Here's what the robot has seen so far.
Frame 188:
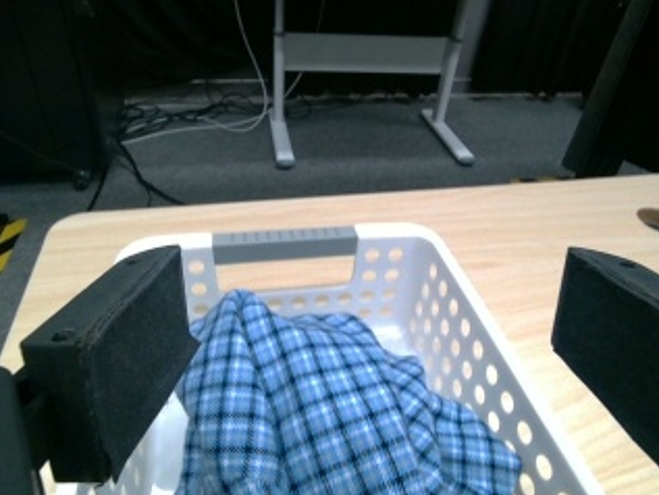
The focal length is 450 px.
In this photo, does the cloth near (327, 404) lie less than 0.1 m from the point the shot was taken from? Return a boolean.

False

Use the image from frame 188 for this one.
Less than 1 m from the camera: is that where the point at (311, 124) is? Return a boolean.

False

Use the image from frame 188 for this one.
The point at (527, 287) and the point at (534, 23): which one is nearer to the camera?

The point at (527, 287)

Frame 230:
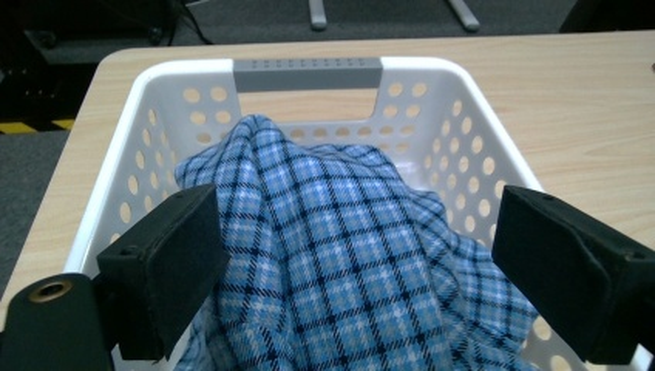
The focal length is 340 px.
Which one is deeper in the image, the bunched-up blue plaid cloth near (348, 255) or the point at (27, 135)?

The point at (27, 135)

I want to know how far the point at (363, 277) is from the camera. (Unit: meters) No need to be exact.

0.1 m

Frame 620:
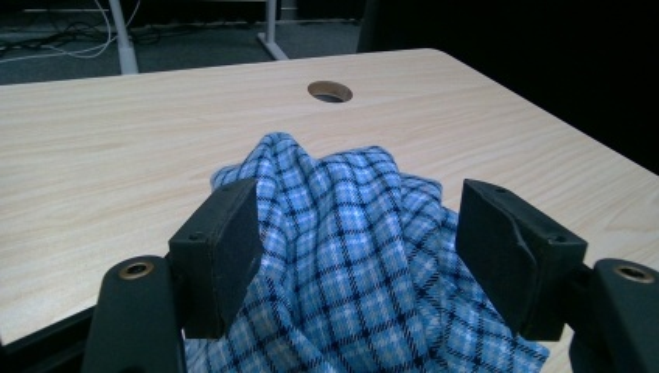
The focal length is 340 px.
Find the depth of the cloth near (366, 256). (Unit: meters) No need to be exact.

0.1 m

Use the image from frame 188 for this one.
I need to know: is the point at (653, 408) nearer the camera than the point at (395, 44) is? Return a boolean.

True

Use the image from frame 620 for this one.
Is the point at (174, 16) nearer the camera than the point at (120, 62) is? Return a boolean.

False

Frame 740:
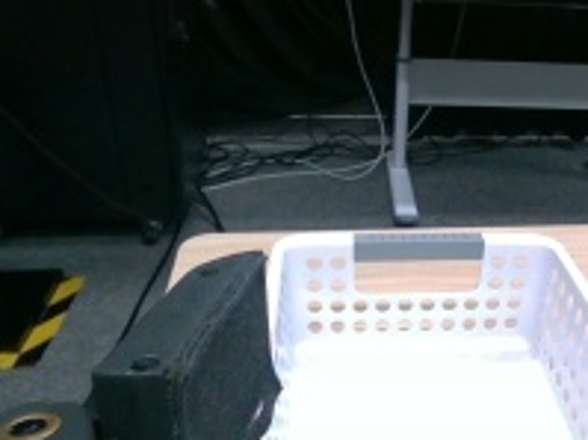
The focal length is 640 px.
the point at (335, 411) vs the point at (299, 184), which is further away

The point at (299, 184)

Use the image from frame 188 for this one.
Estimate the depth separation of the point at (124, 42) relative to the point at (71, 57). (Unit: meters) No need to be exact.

0.6 m

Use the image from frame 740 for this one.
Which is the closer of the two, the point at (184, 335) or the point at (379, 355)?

The point at (184, 335)

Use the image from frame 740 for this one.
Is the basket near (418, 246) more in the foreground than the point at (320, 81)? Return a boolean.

True

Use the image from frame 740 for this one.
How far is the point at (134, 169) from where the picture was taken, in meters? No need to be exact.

1.8 m

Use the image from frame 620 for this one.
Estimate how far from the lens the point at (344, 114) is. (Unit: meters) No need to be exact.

0.3 m

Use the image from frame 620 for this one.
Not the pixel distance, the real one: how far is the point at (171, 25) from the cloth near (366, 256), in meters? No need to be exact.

2.3 m

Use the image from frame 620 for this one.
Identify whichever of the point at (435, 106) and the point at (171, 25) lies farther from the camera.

The point at (171, 25)

